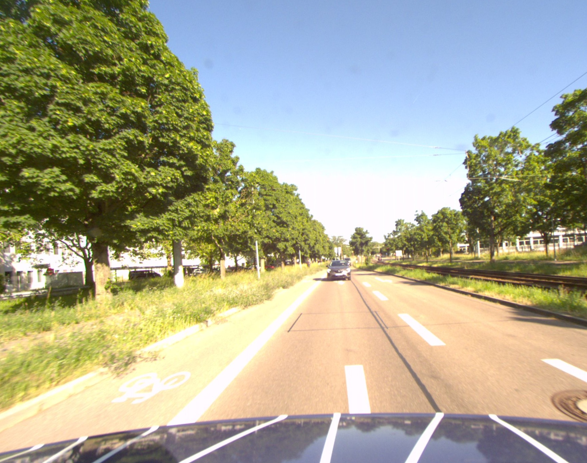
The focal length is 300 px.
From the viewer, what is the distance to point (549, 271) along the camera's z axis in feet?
56.9

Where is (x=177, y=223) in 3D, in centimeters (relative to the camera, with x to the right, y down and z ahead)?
(-411, -22, 1204)

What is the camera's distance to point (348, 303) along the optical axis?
11.0 meters

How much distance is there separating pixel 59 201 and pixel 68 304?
1172 cm

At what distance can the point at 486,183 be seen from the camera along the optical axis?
26036 mm

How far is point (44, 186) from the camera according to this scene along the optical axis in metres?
10.7

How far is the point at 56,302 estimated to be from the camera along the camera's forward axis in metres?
20.9

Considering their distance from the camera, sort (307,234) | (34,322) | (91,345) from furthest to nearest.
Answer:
(307,234) > (34,322) > (91,345)

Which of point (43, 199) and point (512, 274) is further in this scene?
point (512, 274)

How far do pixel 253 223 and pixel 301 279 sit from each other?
560 cm

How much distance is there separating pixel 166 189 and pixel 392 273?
21340mm

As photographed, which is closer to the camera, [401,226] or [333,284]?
[333,284]

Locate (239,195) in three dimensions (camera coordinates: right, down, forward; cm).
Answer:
(-401, -280, 2562)

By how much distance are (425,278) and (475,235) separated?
146 ft

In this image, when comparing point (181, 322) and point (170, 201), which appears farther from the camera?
point (170, 201)

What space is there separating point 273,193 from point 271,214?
235cm

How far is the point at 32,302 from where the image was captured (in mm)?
21818

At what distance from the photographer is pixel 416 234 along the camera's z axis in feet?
169

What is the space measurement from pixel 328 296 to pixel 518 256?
4210 cm

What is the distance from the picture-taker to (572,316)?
584 centimetres

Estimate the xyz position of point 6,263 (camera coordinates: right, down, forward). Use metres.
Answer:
(-38.97, 4.75, 48.28)

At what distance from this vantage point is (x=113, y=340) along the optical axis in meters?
5.61

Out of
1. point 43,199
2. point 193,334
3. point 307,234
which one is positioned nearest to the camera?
point 193,334
